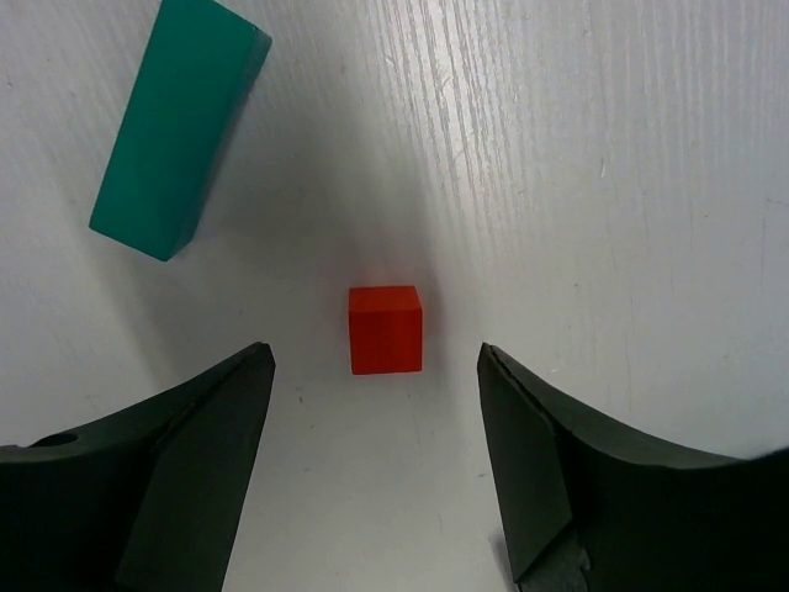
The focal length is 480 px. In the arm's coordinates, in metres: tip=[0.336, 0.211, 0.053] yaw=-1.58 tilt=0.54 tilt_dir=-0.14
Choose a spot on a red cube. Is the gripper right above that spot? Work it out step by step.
Red cube: at (385, 315)
Spot straight below the gripper: (372, 334)
Gap right in the image ≈ 0.005 m
Gap up in the image ≈ 0.007 m
Image right, in the arm's axes = (cos(yaw), sin(yaw)) = (cos(-1.58), sin(-1.58)) = (-0.009, -1.000)
Image up, in the arm's axes = (-sin(yaw), cos(yaw)) = (1.000, -0.009)
Move = gap right × image right + gap up × image up = 0.005 × (-0.009, -1.000) + 0.007 × (1.000, -0.009) = (0.007, -0.005) m
Goal = tip + move = (0.336, 0.211) + (0.007, -0.005) = (0.343, 0.206) m
Distance to move = √(0.007² + (-0.005)²) = 0.009 m
Lined up (within 0.02 m)? 0.009 < 0.02, so yes
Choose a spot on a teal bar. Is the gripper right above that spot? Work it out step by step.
Teal bar: at (204, 58)
Spot straight below the gripper: (372, 334)
Gap right in the image ≈ -0.046 m
Gap up in the image ≈ 0.085 m
Image right, in the arm's axes = (cos(yaw), sin(yaw)) = (cos(-1.58), sin(-1.58)) = (-0.009, -1.000)
Image up, in the arm's axes = (-sin(yaw), cos(yaw)) = (1.000, -0.009)
Move = gap right × image right + gap up × image up = -0.046 × (-0.009, -1.000) + 0.085 × (1.000, -0.009) = (0.085, 0.045) m
Goal = tip + move = (0.336, 0.211) + (0.085, 0.045) = (0.421, 0.256) m
Distance to move = √(0.085² + 0.045²) = 0.096 m
Lined up (within 0.02 m)? 0.096 ≥ 0.02, so no
